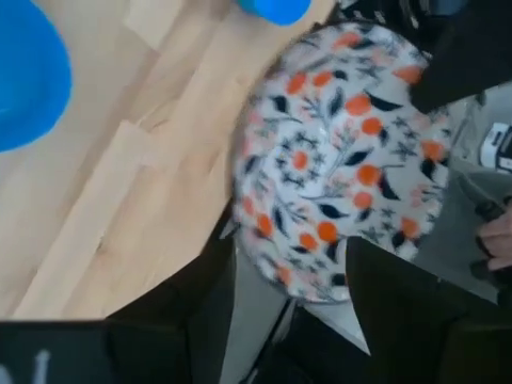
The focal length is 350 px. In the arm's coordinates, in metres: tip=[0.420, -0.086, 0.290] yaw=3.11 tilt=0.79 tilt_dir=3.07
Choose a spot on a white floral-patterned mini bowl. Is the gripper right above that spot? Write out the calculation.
White floral-patterned mini bowl: pixel (340, 172)
Where the gripper would land: (37, 129)
Offset right in the image ~ 0.088 m
Offset up in the image ~ -0.002 m
Image right, in the arm's axes = (cos(yaw), sin(yaw)) = (cos(3.11), sin(3.11)) = (-1.000, 0.032)
Image up, in the arm's axes = (-sin(yaw), cos(yaw)) = (-0.032, -1.000)
Move = offset right * image right + offset up * image up = 0.088 * (-1.000, 0.032) + (-0.002) * (-0.032, -1.000) = (-0.088, 0.005) m
Goal = tip + move = (0.420, -0.086) + (-0.088, 0.005) = (0.332, -0.081) m
Length of the move = sqrt((-0.088)**2 + 0.005**2) = 0.088 m
Lined up (within 0.02 m)? 0.088 >= 0.02, so no
